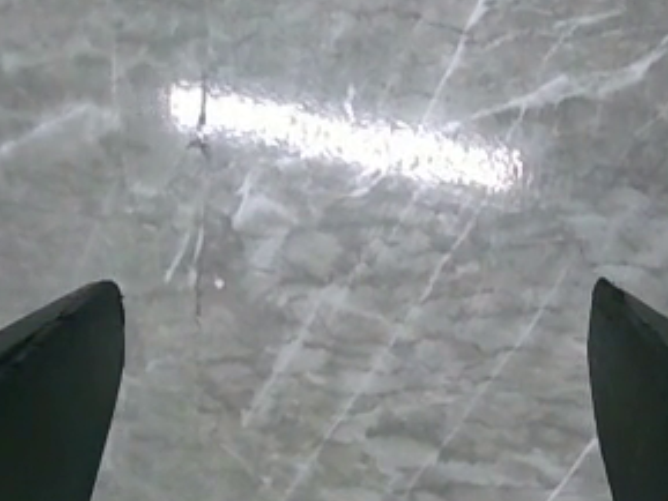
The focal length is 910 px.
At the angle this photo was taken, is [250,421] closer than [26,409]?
No

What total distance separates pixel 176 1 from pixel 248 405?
152 mm

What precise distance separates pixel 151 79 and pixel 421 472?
169 mm

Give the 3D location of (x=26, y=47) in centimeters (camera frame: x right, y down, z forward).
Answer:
(-11.1, -7.4, 33.1)

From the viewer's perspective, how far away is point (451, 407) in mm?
316

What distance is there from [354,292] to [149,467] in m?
0.134

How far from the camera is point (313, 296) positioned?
1.057 ft

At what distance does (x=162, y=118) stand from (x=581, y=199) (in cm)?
14.6

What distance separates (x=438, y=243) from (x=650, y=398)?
0.184m

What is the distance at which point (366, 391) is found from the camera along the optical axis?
0.328 metres

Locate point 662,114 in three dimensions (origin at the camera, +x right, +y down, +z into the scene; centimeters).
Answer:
(9.3, -3.9, 25.1)

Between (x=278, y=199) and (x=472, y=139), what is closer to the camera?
(x=472, y=139)

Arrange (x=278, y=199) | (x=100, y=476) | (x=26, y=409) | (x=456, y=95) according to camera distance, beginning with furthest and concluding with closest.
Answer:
(x=100, y=476), (x=278, y=199), (x=456, y=95), (x=26, y=409)

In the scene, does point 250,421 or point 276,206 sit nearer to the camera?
point 276,206

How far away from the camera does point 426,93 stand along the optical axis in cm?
27.7

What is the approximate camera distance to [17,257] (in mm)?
372

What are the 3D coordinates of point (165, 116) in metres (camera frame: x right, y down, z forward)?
(-0.059, -0.047, 0.318)

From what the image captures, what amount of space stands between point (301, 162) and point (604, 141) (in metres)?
0.100

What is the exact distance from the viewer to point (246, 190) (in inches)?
12.47

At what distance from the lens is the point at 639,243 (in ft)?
0.878

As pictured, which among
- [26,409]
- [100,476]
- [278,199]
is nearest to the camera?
[26,409]

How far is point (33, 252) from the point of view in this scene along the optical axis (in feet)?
1.206

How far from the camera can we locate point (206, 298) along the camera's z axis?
0.341 m
